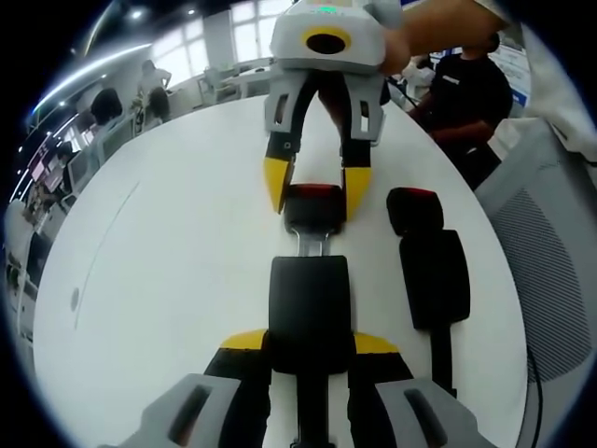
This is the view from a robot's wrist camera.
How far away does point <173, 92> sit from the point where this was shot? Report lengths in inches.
approx. 95.6 in
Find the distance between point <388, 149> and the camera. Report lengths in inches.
approx. 10.3 in
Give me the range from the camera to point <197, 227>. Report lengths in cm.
approx. 18.8 cm
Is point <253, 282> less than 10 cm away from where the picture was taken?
nope
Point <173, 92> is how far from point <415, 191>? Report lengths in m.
approx. 4.568 m
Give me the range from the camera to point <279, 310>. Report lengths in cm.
approx. 10.3 cm
